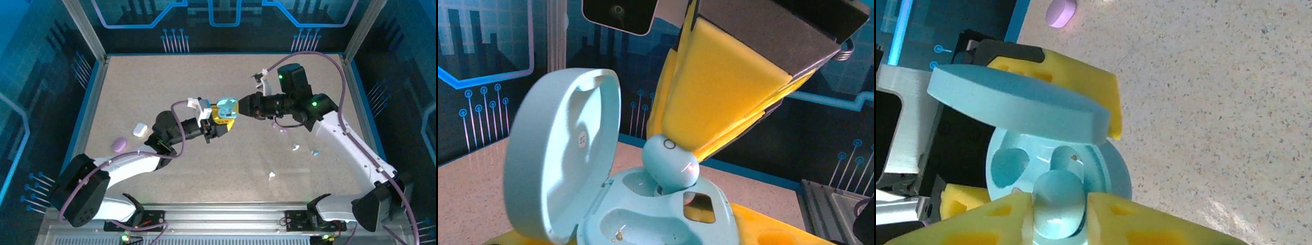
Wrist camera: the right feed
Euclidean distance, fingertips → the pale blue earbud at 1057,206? About 0.2 centimeters
